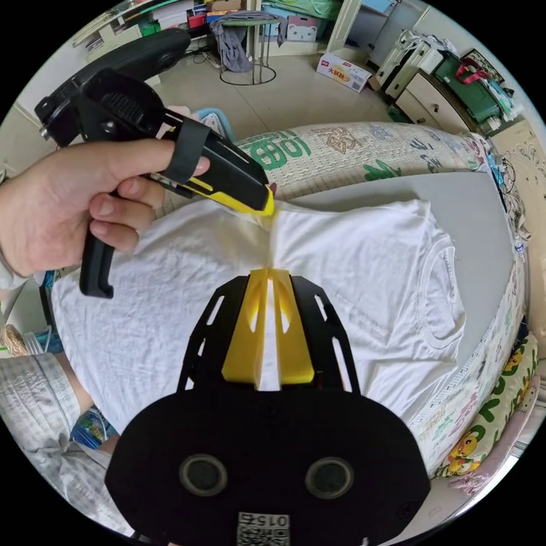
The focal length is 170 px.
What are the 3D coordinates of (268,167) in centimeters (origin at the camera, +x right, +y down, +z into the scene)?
(-0.8, -16.1, 24.1)

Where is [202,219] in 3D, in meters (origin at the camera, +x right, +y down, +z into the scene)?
(-0.092, -0.071, 0.214)

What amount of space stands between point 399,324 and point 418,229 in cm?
16.7

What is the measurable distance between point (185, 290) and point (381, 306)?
0.264 m

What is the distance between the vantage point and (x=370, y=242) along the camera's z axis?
8.88 inches

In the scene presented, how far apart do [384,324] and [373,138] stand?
375mm

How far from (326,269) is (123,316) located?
0.906 feet

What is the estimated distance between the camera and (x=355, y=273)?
0.220 meters

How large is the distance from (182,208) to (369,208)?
27.0 centimetres

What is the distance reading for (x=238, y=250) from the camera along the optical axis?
202 mm

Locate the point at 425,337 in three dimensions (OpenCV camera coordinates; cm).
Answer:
(27.4, 11.5, 23.0)

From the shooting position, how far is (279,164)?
0.798 feet

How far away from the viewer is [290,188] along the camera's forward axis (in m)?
0.236

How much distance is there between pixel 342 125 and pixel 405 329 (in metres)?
0.423

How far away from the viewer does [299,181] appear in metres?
0.239

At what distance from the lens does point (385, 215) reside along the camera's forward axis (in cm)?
23.2

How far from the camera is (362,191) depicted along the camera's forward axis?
0.787ft

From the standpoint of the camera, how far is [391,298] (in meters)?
0.225

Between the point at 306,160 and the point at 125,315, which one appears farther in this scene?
the point at 306,160

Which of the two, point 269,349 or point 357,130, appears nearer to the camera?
point 269,349
